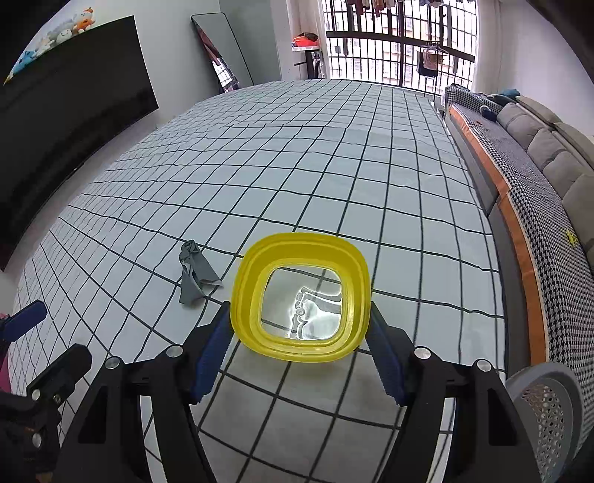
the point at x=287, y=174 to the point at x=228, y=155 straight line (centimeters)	12
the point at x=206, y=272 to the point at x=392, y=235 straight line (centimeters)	16
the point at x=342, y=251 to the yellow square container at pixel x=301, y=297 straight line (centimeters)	6
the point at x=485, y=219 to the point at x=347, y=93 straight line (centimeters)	55
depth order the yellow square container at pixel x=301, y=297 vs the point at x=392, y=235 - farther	point at x=392, y=235
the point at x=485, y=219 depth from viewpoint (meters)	0.19
